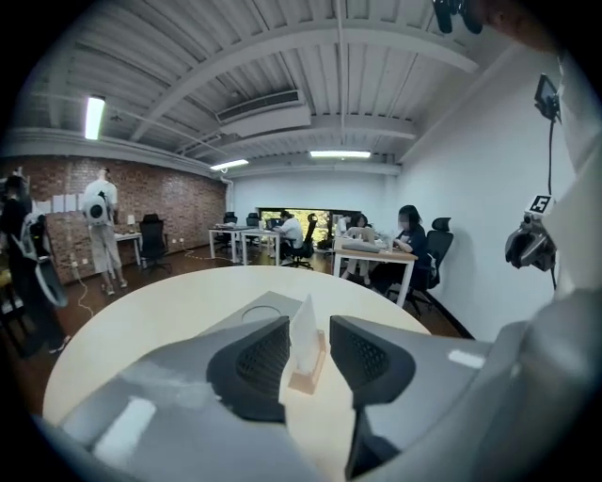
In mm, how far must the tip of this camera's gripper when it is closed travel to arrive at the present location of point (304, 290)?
418

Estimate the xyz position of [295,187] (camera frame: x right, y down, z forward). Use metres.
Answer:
(-0.255, -1.636, 3.979)

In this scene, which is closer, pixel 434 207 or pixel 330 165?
pixel 434 207

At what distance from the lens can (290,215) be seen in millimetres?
2529

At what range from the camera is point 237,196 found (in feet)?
14.72

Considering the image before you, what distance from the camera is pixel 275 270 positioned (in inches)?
26.21

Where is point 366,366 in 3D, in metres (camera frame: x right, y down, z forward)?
(0.036, 0.071, 0.063)

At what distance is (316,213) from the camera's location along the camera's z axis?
13.403 feet

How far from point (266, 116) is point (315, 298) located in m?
2.50

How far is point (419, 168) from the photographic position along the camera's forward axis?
1.87 meters

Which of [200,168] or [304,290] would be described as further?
[200,168]

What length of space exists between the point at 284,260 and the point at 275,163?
2794 millimetres

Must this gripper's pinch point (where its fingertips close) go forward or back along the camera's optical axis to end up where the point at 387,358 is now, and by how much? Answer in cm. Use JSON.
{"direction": "back", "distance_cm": 5.4}

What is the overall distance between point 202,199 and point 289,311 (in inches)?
191.51

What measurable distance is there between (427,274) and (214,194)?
5.54 meters

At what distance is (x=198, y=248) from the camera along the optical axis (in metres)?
3.71

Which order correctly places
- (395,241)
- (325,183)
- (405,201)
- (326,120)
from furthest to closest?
(325,183) → (405,201) → (326,120) → (395,241)

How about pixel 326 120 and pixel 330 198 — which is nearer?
pixel 326 120

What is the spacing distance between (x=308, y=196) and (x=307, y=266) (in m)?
2.17

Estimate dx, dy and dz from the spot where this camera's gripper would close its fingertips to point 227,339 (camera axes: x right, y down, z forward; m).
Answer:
(-0.052, 0.001, -0.044)

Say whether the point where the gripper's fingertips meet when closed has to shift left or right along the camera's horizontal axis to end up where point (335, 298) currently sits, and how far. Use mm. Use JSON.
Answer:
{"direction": "right", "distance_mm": 97}

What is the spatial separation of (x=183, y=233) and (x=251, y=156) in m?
2.94

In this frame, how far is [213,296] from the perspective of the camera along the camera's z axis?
1.347 ft

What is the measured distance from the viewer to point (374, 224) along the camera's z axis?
11.878 ft

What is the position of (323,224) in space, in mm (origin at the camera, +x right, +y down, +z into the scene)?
(545, -564, 4115)

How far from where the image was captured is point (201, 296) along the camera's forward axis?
0.40m

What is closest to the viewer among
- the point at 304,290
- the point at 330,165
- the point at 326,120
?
the point at 304,290
